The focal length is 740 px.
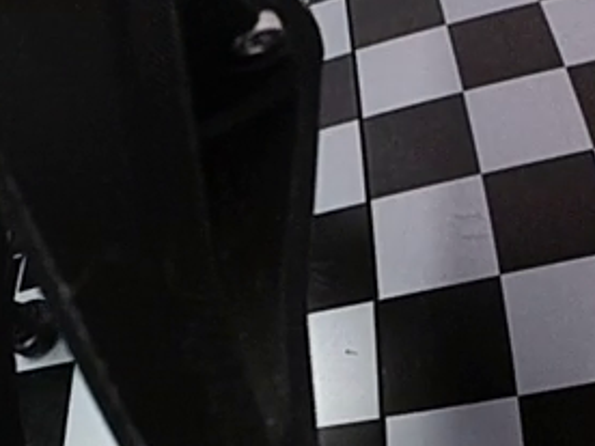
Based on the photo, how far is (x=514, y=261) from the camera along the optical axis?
0.177 meters

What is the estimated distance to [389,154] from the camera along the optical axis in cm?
21.1

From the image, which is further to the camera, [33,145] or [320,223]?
[320,223]

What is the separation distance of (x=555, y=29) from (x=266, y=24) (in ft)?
0.511

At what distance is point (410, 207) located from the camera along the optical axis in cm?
19.8

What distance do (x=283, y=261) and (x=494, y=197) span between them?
0.119 m

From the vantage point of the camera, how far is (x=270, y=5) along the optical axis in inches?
3.42

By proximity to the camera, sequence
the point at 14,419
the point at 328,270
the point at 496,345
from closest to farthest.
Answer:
the point at 14,419, the point at 496,345, the point at 328,270

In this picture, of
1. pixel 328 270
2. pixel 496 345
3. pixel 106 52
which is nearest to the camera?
pixel 106 52

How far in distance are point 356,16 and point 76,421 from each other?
163 mm

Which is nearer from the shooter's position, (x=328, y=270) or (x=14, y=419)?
(x=14, y=419)

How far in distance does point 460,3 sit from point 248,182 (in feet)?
0.559

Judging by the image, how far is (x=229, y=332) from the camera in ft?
0.195

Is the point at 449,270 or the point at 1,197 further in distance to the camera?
the point at 449,270

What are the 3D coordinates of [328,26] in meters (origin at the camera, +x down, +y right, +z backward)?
(-0.069, 0.012, -0.254)

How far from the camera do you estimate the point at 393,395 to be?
170 millimetres

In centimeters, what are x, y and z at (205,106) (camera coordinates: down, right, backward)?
(-1.5, -1.1, -9.3)

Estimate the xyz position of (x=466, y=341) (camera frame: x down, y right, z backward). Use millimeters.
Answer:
(27, 40, -170)

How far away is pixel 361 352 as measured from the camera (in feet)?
0.589

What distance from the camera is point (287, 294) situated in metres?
0.082

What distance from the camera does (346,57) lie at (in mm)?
241

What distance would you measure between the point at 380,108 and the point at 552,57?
55 millimetres

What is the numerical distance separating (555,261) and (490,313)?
0.068 feet
